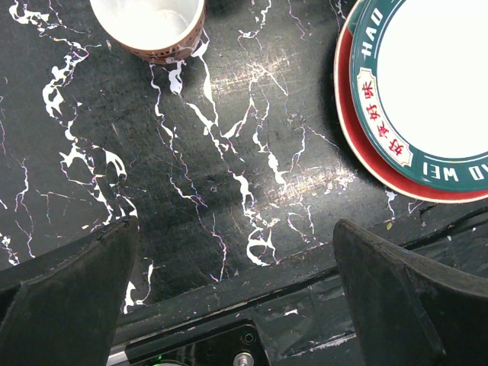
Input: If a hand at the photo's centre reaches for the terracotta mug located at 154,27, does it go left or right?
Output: Left.
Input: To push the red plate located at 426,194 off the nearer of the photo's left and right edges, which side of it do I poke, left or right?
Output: Left.
